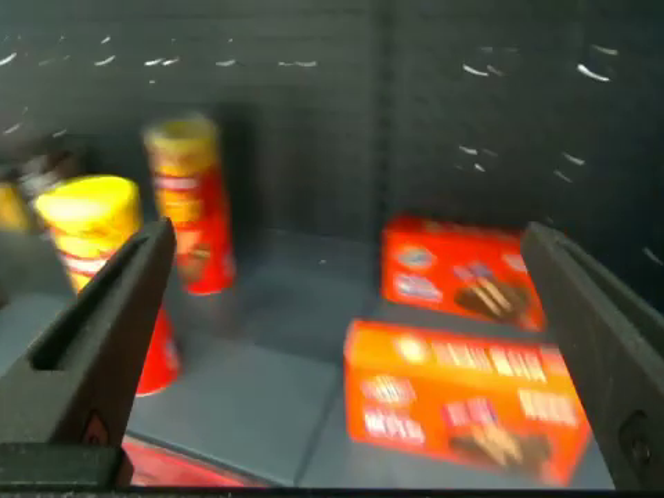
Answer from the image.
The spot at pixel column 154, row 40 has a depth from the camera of fifty-two centimetres.
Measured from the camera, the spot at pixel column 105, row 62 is fifty-five centimetres away.
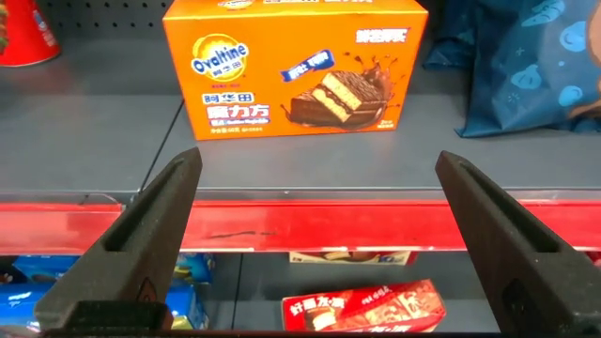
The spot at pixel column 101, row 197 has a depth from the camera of twenty-two centimetres.
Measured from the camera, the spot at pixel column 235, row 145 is twenty-seven centimetres away.
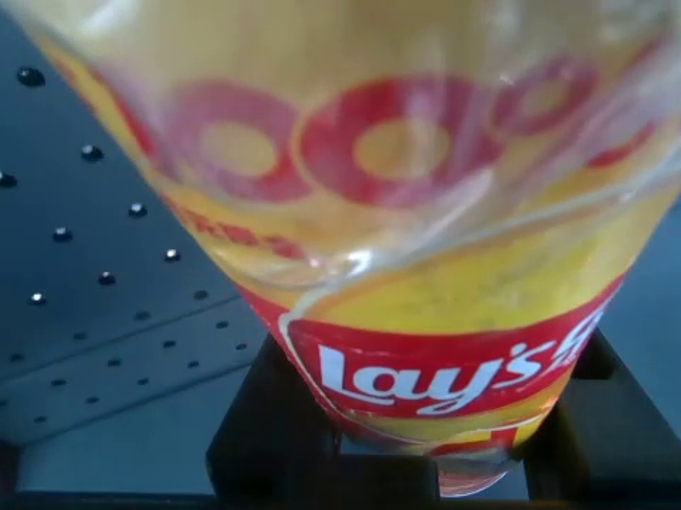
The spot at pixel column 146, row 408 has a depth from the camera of twenty-five centimetres.
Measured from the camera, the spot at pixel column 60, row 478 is twenty-three centimetres away.
